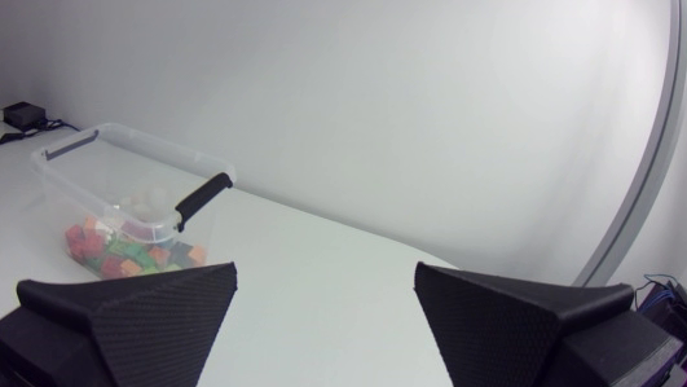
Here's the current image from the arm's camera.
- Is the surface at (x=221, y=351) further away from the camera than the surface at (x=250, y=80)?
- no
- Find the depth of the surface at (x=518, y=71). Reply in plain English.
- Roughly 52.1 cm.
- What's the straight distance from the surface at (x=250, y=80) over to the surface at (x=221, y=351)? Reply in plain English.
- I'd say 53.0 cm.
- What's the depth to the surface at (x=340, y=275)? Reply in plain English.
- Estimated at 52.8 cm.
